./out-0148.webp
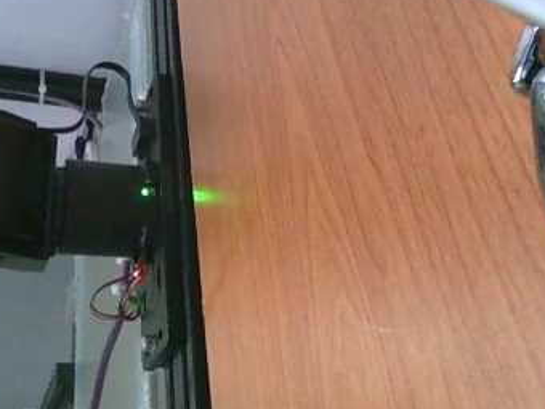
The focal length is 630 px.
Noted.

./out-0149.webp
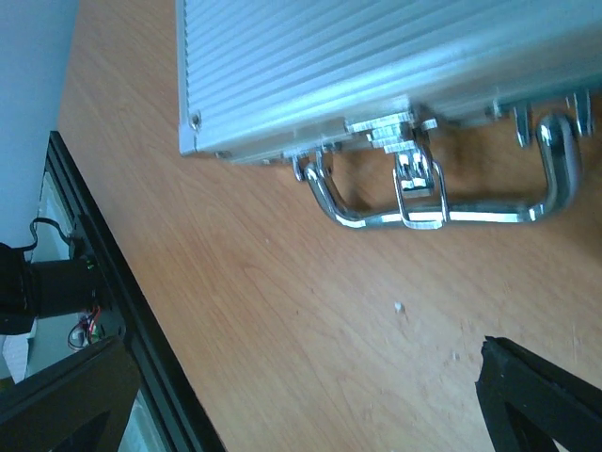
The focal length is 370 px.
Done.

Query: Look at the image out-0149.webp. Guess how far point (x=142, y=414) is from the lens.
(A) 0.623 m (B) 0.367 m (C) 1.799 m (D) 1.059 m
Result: B
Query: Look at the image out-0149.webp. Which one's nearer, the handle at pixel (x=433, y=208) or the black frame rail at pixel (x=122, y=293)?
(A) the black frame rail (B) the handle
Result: B
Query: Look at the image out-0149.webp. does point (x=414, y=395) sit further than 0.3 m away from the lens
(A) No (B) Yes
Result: A
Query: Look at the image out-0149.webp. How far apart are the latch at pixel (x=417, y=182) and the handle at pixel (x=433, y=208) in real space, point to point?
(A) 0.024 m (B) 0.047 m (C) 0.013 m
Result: C
